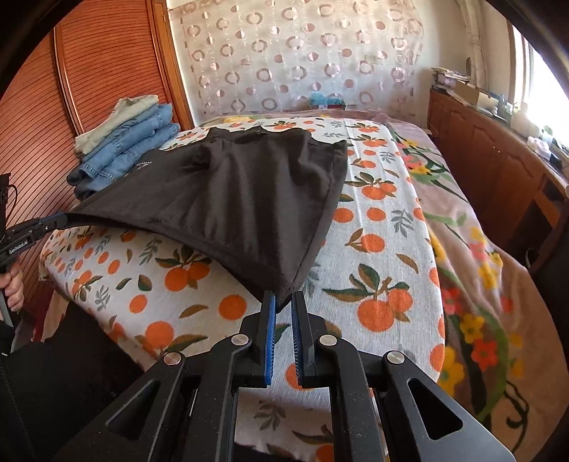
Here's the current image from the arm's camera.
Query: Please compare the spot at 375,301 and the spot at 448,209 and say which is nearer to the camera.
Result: the spot at 375,301
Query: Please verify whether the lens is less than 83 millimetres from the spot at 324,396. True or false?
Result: false
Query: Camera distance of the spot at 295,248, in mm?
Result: 173 millimetres
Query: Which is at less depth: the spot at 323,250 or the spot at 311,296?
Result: the spot at 311,296
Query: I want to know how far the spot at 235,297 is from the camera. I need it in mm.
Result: 158 millimetres
